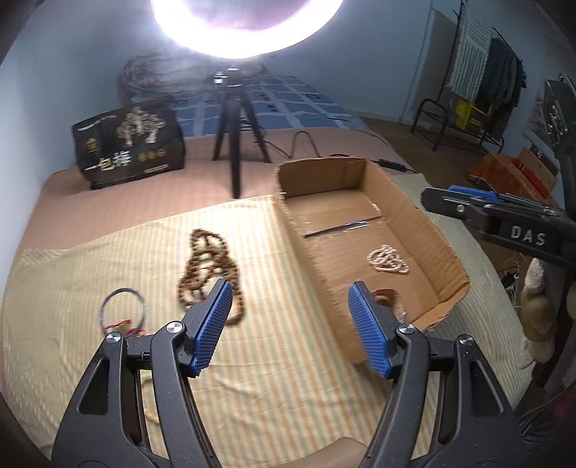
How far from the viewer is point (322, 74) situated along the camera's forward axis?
1.364 m

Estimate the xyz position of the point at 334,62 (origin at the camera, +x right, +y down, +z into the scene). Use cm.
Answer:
(34.6, -123.2, 129.8)

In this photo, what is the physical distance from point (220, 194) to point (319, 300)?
0.746 ft

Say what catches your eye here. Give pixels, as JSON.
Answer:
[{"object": "long brown bead strand", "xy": [207, 268]}, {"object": "thin dark cord bracelet", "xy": [122, 310]}]

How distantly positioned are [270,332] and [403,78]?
214.3 cm

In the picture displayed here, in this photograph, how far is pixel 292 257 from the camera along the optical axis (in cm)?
27.2

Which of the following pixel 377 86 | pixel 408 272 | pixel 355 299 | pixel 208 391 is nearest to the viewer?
pixel 355 299

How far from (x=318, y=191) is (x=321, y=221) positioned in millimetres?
64

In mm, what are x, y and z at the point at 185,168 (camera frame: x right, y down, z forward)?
(-201, -114, 390)

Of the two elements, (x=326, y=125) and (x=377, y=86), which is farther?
(x=377, y=86)

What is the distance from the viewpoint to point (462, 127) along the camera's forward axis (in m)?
1.382

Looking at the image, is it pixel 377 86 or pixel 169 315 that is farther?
pixel 377 86

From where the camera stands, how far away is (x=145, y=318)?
0.639ft

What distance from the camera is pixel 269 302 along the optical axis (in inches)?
9.05

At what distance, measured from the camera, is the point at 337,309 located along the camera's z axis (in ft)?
0.569

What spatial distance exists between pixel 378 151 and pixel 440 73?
198.9 cm

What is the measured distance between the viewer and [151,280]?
22.8cm

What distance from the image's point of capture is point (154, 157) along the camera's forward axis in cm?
33.8
